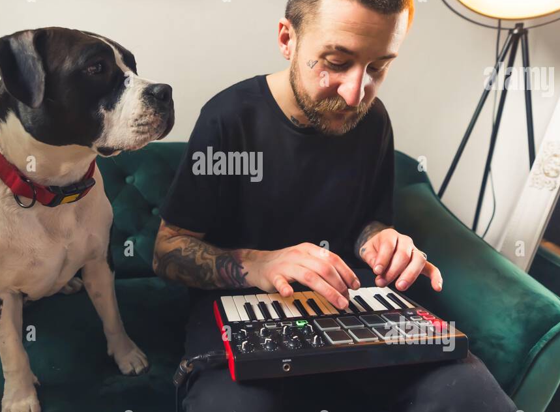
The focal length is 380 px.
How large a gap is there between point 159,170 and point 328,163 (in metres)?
0.57

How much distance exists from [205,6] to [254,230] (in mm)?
684

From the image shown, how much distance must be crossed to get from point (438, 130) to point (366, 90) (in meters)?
0.67

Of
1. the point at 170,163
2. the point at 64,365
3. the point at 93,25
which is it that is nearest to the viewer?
the point at 64,365

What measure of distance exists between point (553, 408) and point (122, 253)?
1.32 m

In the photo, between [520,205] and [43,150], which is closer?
[43,150]

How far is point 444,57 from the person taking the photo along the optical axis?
4.20 feet

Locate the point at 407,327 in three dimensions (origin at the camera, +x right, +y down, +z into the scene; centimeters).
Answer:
(23, 22, 73)

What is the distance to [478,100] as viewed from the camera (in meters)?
1.37

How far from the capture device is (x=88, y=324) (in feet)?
3.04

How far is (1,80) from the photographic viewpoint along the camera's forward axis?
59cm

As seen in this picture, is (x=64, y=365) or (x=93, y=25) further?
(x=93, y=25)

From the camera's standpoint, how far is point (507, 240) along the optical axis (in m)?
1.32

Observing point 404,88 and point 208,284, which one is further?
point 404,88

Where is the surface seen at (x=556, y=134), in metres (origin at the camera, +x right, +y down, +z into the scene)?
(0.77, -0.21, 1.20)

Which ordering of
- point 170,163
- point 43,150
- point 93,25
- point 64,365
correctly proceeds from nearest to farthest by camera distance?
point 43,150, point 64,365, point 93,25, point 170,163

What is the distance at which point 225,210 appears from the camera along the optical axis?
0.90m

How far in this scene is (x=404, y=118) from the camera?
1.33 meters

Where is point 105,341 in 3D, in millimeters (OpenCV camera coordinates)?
(-438, 339, 899)

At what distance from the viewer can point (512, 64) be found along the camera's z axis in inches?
52.9

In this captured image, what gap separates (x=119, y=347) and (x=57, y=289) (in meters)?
0.20

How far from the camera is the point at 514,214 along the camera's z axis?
51.9 inches

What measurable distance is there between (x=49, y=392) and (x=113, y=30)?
0.94 meters
